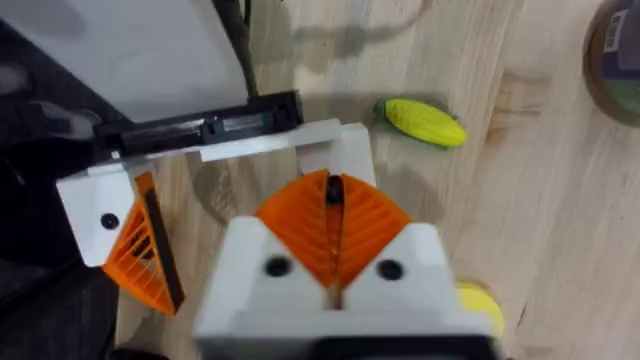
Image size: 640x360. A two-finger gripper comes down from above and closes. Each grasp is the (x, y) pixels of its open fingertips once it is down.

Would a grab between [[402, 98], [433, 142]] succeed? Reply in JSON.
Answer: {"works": false, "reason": "too_narrow"}

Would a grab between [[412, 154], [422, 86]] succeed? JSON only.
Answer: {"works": true}

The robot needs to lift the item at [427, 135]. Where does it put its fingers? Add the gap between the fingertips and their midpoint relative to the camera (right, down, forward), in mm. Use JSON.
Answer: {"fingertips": [[406, 145], [429, 94]], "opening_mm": 53, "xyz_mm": [92, -53, 360]}

